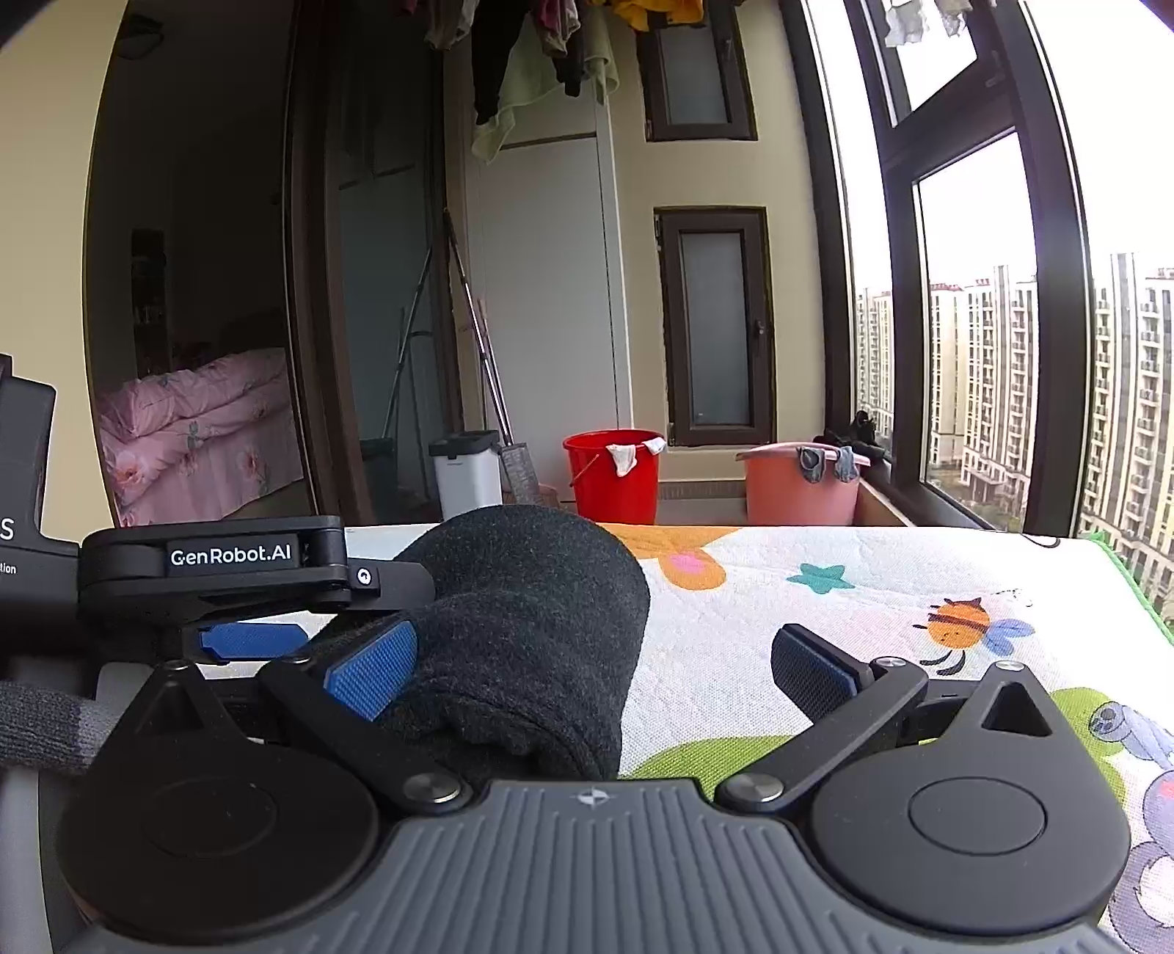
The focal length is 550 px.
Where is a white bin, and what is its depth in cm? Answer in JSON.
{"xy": [465, 470], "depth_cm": 168.6}
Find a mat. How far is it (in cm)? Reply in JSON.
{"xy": [843, 624], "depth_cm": 28.1}
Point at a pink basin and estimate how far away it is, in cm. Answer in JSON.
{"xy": [799, 487], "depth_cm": 144.2}
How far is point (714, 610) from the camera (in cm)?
31.8
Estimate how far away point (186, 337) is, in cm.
202.2
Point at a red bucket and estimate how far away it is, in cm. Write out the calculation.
Location: (613, 478)
Opposite edges: (571, 474), (658, 477)
Size in pixels = √((658 − 571)² + (477 − 474)²) = 87 px
True size ≈ 29.6 cm
Depth = focal length × true size / size in pixels = 550 × 29.6 / 87 = 187.1 cm
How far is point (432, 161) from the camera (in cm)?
191.2
